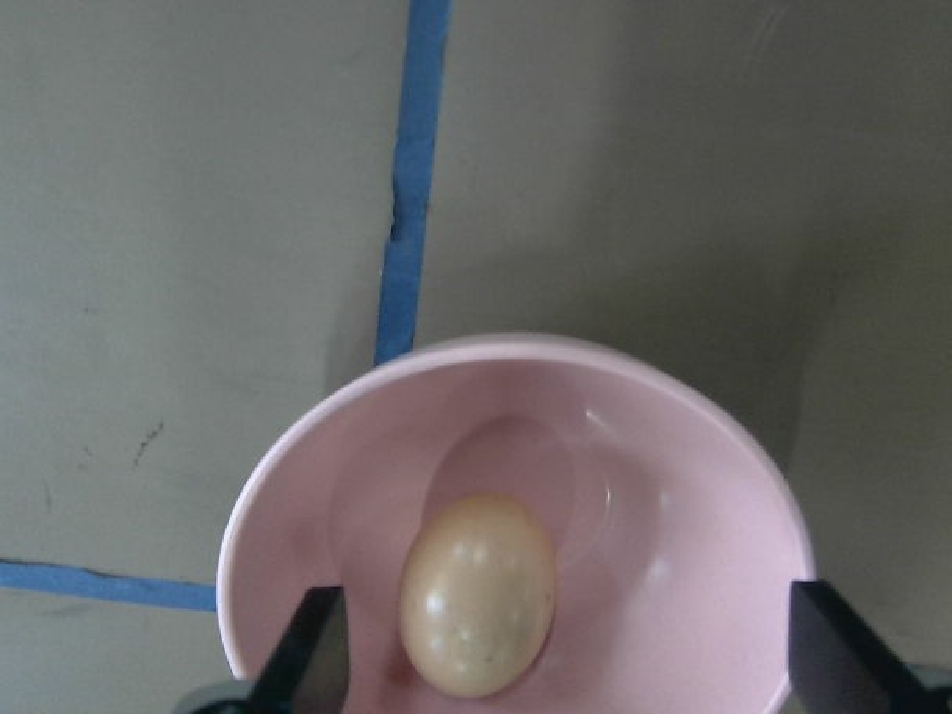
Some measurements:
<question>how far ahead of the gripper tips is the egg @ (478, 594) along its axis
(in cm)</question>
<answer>3.2 cm</answer>
